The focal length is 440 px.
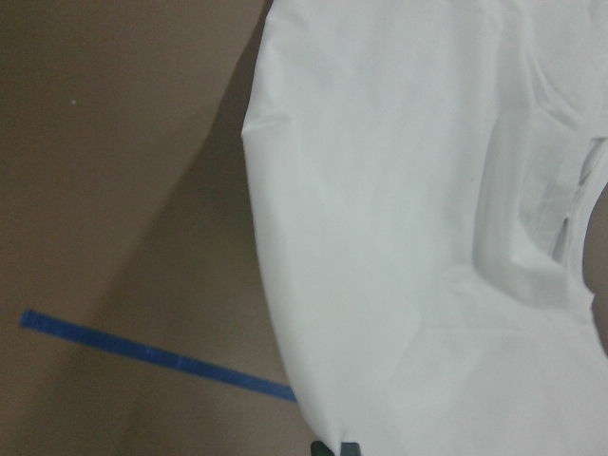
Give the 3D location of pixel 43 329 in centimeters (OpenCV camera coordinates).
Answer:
(-14.5, 5.5, 24.5)

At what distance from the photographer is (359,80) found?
0.29 metres

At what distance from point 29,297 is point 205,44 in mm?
178

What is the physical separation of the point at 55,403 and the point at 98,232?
101mm

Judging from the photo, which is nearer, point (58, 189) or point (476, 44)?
point (58, 189)

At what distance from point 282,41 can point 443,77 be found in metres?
0.12

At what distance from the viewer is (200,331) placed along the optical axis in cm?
28.4

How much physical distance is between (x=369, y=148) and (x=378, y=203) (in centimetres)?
3.7

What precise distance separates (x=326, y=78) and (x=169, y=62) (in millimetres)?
95

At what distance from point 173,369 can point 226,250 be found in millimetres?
81

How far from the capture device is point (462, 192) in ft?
1.11

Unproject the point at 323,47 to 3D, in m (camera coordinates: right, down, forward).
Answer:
(0.012, -0.117, 0.281)

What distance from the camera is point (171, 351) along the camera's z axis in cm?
27.7

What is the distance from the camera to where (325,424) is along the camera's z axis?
179mm

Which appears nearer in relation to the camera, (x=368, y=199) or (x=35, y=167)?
(x=35, y=167)

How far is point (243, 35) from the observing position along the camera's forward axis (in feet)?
0.90

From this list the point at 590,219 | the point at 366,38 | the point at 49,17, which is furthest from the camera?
the point at 590,219

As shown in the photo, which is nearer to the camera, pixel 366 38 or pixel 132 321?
pixel 132 321

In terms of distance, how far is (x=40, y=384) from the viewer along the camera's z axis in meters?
0.25

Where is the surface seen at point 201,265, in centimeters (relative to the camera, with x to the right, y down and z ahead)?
(-6.5, 2.2, 28.0)

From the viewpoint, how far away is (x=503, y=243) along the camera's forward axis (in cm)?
35.5

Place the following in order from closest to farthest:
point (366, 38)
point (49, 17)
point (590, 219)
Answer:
point (49, 17), point (366, 38), point (590, 219)

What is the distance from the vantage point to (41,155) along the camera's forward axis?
0.790 feet
